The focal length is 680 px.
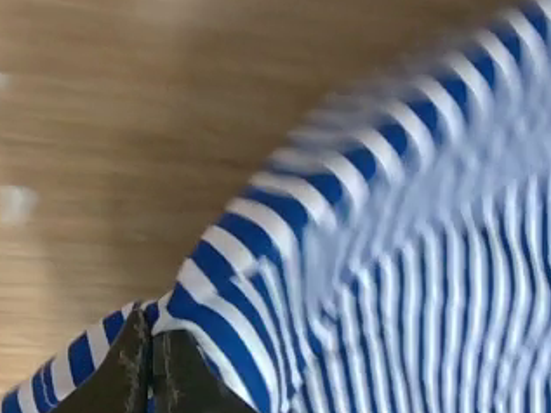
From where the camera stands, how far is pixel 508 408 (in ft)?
1.08

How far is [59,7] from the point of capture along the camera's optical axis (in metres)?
0.21

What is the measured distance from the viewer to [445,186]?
0.27 meters

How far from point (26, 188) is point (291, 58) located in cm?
10.2

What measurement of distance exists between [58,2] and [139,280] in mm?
107

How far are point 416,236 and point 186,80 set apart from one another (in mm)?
111

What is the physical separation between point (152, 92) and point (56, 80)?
0.106 ft

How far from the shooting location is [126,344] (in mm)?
118

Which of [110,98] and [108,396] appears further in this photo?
[110,98]

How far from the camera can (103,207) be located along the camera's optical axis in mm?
242

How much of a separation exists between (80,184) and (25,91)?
38 mm

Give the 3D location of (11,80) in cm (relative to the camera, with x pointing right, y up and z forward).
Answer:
(-8.6, 4.1, 21.4)

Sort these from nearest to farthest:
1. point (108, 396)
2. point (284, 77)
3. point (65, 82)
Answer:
point (108, 396) < point (65, 82) < point (284, 77)

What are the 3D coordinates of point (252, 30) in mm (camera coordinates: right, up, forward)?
(-8, 59, 232)

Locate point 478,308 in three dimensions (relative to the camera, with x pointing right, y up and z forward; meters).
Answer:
(0.085, -0.043, 0.303)

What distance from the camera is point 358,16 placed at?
24.2 cm

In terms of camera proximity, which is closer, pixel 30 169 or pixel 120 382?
pixel 120 382

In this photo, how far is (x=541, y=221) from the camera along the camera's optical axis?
0.981 ft

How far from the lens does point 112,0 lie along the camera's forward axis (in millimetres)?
214

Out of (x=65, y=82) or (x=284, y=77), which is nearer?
(x=65, y=82)

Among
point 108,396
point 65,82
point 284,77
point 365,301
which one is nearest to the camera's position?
point 108,396

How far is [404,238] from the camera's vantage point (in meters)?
0.28

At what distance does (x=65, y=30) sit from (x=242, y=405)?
15.9 centimetres
